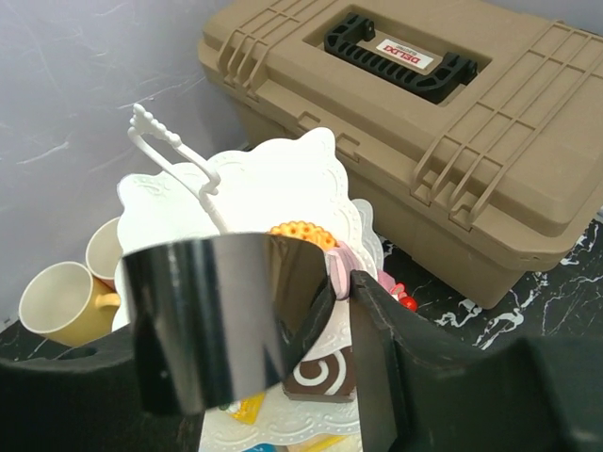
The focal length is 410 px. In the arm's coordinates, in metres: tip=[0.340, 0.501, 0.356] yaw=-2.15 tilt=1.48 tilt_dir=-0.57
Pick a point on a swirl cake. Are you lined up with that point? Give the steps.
Swirl cake: at (319, 373)
Where the gripper would land if lowered straight down: (312, 341)
Gap right in the image ~ -0.008 m
Gap up in the image ~ 0.013 m, ignoring height (the point only appears below the landing spot because of the viewpoint)
Image right, in the arm's axes = (cos(yaw), sin(yaw)) = (cos(-2.15), sin(-2.15)) = (-0.547, -0.837)
Image up, in the arm's axes = (-sin(yaw), cos(yaw)) = (0.837, -0.547)
Move = gap right * image right + gap up * image up = -0.008 * (-0.547, -0.837) + 0.013 * (0.837, -0.547) = (0.015, 0.000) m
New position = tip + move = (0.340, 0.501) + (0.015, 0.000) = (0.355, 0.501) m
Distance to move = sqrt(0.015**2 + 0.000**2) = 0.015 m
Lined up (within 0.02 m)? 0.015 < 0.02, so yes
